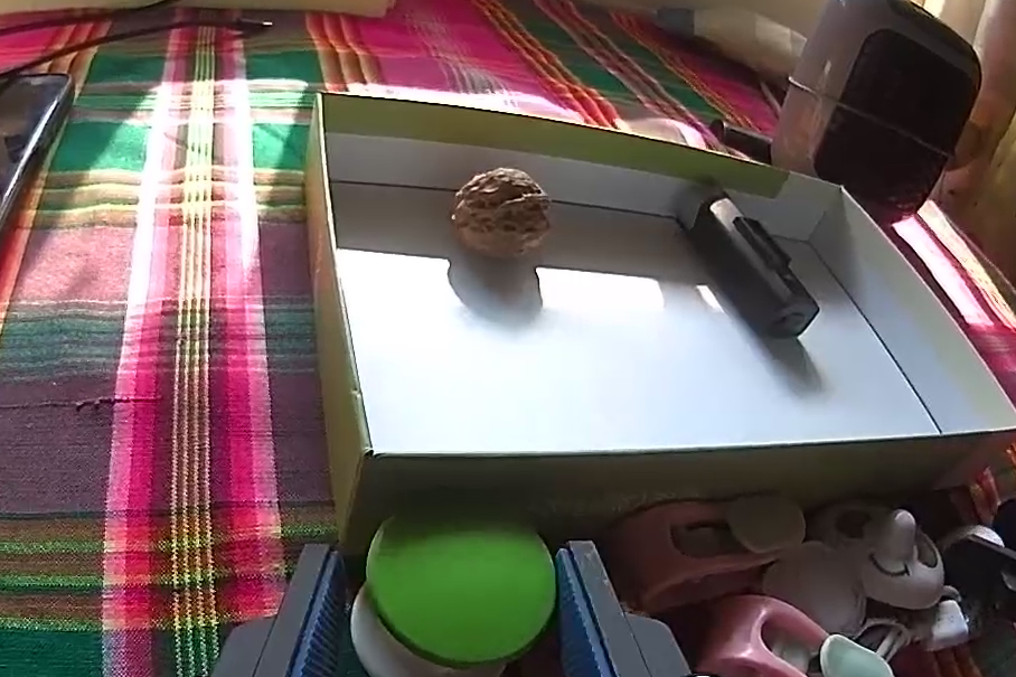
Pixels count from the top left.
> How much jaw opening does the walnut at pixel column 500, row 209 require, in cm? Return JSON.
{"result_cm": 3.1}
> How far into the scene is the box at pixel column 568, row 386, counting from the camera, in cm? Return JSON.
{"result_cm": 19.3}
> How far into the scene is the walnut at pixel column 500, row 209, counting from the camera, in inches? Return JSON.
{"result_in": 8.2}
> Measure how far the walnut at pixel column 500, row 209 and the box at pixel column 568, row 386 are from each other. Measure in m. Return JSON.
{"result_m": 0.060}
